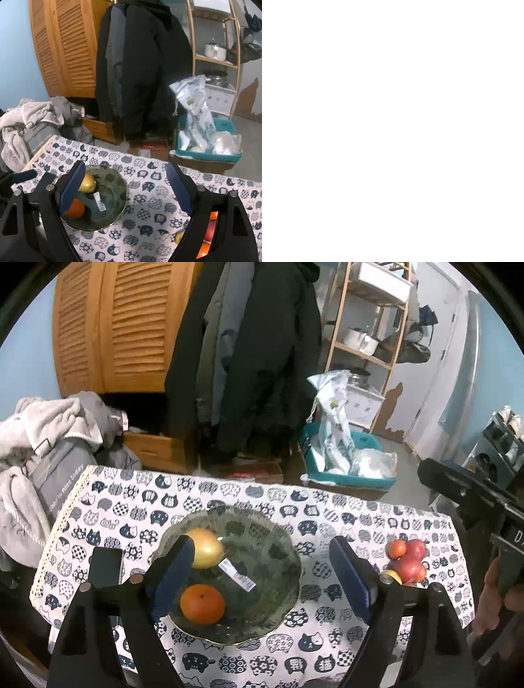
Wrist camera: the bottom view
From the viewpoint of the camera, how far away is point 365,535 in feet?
1.393

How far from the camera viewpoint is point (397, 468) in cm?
136.4

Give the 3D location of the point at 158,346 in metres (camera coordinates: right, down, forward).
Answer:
(-0.338, -0.453, 0.488)

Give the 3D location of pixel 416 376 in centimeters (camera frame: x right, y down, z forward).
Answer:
(139.2, -94.6, 118.9)

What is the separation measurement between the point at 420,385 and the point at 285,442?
162.6 cm

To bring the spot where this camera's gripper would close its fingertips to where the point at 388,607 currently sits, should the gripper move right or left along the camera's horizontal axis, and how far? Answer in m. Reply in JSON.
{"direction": "right", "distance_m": 0.049}

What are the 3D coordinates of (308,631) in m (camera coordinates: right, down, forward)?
(0.076, 0.238, 0.251)

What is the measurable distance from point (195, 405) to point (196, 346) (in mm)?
188

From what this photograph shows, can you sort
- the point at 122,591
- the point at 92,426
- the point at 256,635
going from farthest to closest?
the point at 92,426
the point at 256,635
the point at 122,591

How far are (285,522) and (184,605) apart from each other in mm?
256

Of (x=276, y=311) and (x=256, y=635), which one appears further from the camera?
(x=276, y=311)

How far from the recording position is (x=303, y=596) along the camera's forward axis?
0.978 feet

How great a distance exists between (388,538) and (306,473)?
0.319m

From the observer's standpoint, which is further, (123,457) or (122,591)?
(123,457)

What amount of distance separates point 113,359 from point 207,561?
783mm

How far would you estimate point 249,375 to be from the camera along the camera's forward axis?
1.515ft

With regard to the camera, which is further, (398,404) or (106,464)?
(398,404)

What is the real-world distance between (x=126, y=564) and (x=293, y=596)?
1.001ft

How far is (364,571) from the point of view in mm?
77

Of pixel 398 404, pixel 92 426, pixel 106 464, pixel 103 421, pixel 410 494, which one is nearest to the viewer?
pixel 92 426

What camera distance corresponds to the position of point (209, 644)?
22.8cm

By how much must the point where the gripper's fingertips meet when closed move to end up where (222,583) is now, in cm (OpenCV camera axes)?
(-6.6, 14.1, 18.5)

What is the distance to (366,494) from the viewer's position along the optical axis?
650 mm

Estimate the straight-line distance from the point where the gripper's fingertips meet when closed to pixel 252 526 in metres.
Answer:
0.269

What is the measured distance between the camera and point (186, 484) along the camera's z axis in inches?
16.68

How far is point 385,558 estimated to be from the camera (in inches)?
15.51

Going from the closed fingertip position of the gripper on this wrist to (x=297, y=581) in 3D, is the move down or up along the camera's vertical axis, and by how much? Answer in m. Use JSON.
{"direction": "down", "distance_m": 0.120}
